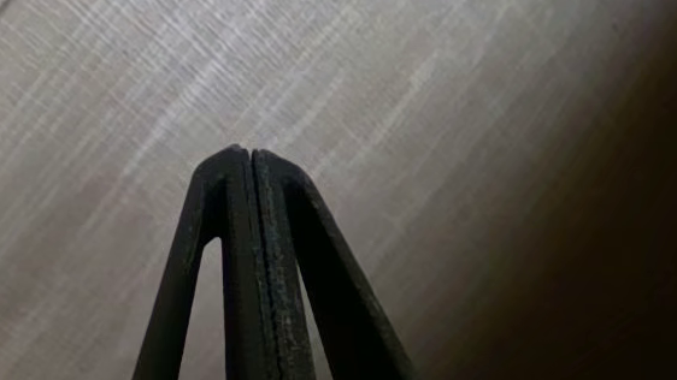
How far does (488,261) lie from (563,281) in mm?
40

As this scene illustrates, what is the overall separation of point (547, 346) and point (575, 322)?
0.57 inches

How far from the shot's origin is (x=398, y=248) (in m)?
0.28

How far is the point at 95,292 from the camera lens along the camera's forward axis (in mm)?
224

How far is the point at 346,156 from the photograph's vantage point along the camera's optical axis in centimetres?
25.3

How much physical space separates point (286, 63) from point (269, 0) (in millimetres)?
19

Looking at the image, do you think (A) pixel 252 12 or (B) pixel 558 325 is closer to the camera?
(A) pixel 252 12

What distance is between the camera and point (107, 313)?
0.747 ft

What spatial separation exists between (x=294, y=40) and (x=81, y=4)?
0.211 feet

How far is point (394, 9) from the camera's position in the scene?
0.815 feet

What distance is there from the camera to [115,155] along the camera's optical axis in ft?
0.70

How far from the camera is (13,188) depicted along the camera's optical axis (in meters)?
0.20

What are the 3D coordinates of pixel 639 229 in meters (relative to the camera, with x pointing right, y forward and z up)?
(0.112, 0.332, -0.016)

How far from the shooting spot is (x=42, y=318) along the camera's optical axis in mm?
220

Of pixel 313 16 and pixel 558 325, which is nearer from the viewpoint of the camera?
pixel 313 16

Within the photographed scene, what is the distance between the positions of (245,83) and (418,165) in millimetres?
70

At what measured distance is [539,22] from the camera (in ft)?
0.91

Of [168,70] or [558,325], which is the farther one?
[558,325]

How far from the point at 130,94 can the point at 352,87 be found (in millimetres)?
71

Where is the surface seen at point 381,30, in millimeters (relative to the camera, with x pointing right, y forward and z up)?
(11, 248, 48)

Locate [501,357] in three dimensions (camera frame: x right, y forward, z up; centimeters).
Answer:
(6.0, 32.0, -6.5)
